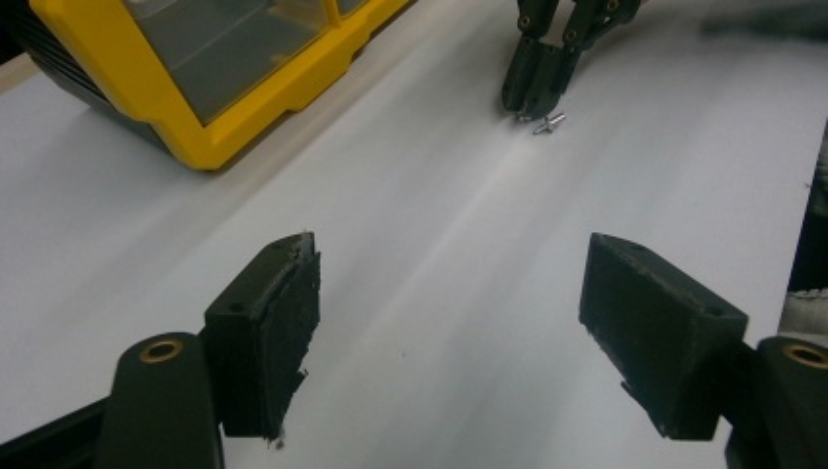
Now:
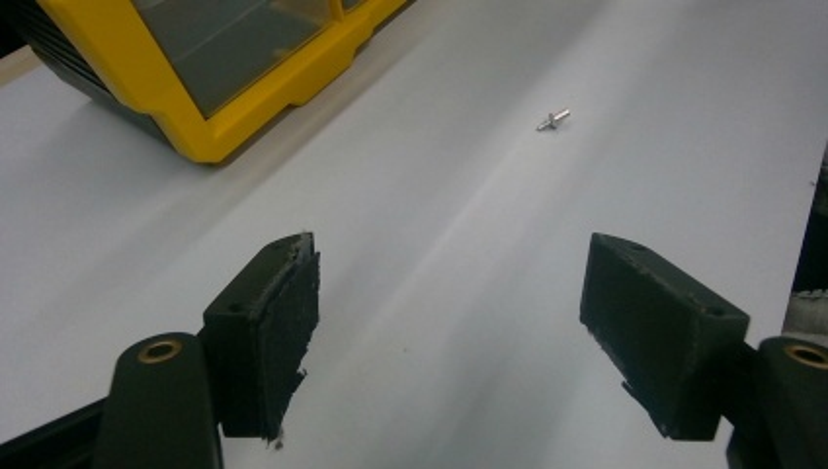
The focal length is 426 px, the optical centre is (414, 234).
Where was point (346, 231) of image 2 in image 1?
[345, 236]
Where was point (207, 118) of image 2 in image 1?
[205, 125]
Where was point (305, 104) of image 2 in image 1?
[303, 110]
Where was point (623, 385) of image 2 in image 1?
[623, 386]
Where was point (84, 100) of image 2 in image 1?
[83, 108]
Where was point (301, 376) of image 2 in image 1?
[302, 375]
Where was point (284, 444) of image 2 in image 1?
[284, 444]
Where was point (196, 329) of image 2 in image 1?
[197, 329]
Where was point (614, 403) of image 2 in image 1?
[612, 403]
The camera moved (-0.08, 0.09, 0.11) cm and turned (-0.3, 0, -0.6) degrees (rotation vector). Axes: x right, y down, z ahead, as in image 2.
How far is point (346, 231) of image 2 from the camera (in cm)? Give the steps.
Same point in image 1: (345, 236)
Lens distortion: small
Corrected for the turn = (345, 236) rotated by (0.3, 0, 0.6) degrees = (345, 233)
Parallax in y = 233 - 231 = 2 px, too small to triangulate
Depth by eye ≈ 22.5 cm
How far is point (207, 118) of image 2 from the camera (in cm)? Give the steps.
Same point in image 1: (205, 125)
Lens distortion: small
Corrected for the turn = (205, 125) rotated by (0.3, 0, 0.6) degrees = (206, 120)
Parallax in y = 120 - 118 = 2 px, too small to triangulate
Depth by eye ≈ 23.8 cm
